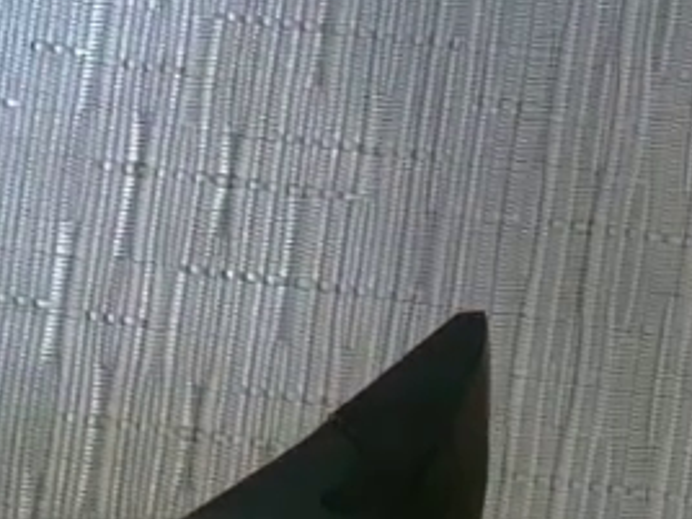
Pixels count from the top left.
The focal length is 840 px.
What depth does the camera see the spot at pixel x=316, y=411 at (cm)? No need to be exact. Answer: Around 19cm.
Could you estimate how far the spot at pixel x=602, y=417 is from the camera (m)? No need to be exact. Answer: I'd say 0.17m.
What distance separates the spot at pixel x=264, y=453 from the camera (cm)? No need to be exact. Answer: About 19cm from the camera.
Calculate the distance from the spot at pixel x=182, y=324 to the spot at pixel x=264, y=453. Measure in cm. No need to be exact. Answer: About 3cm.
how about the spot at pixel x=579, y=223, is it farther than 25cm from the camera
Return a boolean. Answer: False
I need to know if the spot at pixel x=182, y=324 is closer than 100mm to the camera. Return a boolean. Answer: False
